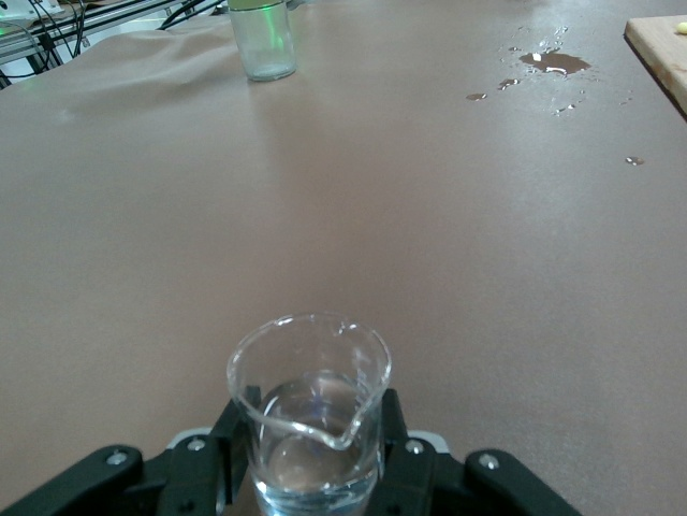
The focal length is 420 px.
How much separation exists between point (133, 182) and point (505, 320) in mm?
323

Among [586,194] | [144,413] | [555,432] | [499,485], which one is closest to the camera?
[499,485]

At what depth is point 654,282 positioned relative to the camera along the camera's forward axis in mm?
210

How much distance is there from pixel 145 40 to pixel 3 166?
18.47 inches

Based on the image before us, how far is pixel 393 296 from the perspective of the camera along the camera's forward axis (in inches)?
8.80

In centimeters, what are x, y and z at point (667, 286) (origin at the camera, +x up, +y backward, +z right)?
(-1.3, -20.8, 16.2)

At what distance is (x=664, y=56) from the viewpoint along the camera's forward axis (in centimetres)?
40.4

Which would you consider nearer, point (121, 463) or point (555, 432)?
point (121, 463)

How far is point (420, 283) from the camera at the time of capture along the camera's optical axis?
229 mm

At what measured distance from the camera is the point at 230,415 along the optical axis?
0.443 ft

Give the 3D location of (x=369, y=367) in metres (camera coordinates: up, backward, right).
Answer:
(-0.046, -0.178, 0.010)

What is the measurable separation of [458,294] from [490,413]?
0.223ft

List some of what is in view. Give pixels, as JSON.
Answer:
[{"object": "small glass beaker", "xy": [309, 414]}]

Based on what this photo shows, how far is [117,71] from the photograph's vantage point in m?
0.663

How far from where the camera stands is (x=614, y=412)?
0.532 feet

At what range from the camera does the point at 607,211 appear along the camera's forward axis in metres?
0.259

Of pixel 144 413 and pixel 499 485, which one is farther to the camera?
pixel 144 413

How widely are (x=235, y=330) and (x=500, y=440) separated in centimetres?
13.5
